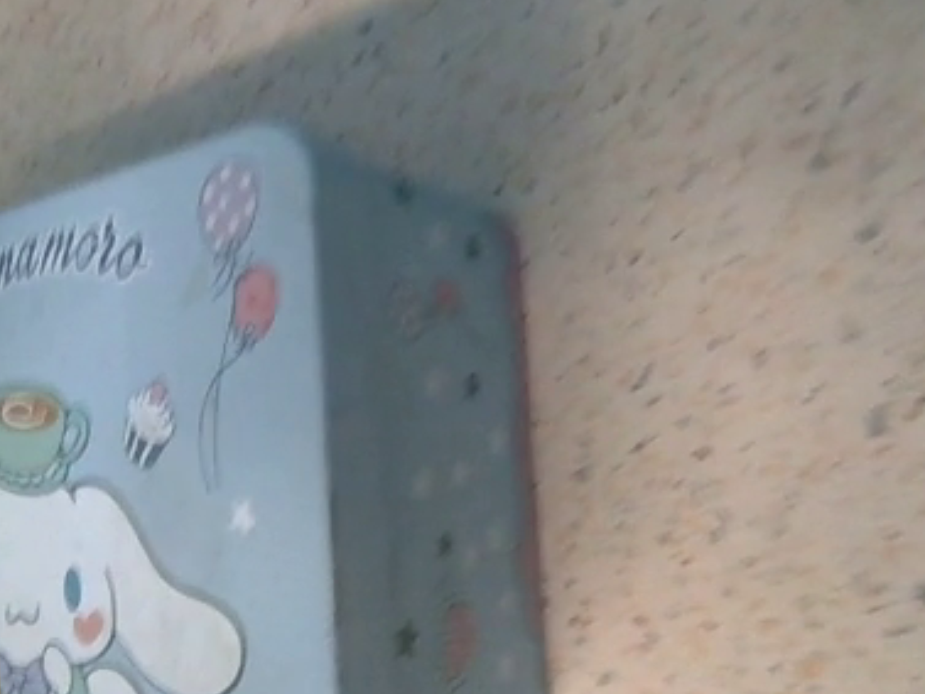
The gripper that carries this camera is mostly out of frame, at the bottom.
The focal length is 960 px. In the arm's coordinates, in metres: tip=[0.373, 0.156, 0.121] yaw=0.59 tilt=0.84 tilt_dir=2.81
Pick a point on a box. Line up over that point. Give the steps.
Box: at (182, 420)
Spot straight below the gripper: (793, 575)
Gap right in the image ≈ -0.087 m
Gap up in the image ≈ 0.030 m
Image right, in the arm's axes = (cos(yaw), sin(yaw)) = (cos(0.59), sin(0.59)) = (0.831, 0.556)
Image up, in the arm's axes = (-sin(yaw), cos(yaw)) = (-0.556, 0.831)
Move = gap right × image right + gap up × image up = -0.087 × (0.831, 0.556) + 0.030 × (-0.556, 0.831) = (-0.089, -0.023) m
Target = tip + move = (0.373, 0.156) + (-0.089, -0.023) = (0.284, 0.133) m
Length of the move = √((-0.089)² + (-0.023)²) = 0.092 m
Lined up before moving (within 0.02 m)? 0.092 ≥ 0.02, so no
